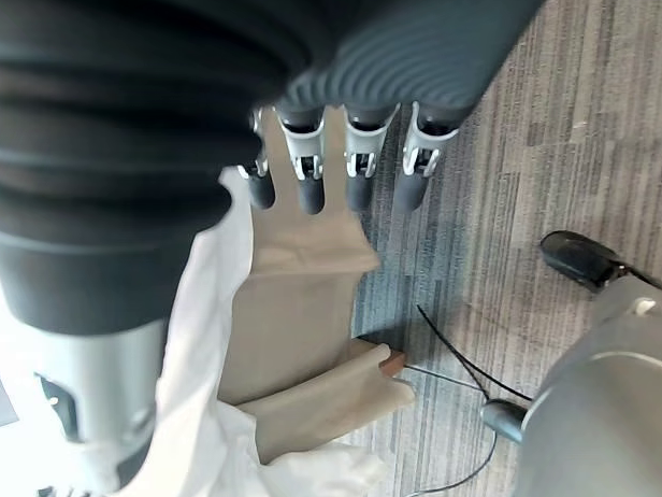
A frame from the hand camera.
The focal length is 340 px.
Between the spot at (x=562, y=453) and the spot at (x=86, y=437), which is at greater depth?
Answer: I'd go with the spot at (x=562, y=453).
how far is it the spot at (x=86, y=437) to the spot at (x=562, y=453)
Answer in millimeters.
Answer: My estimate is 217 mm.
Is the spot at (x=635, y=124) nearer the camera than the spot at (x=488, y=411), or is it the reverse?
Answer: The spot at (x=635, y=124) is in front.
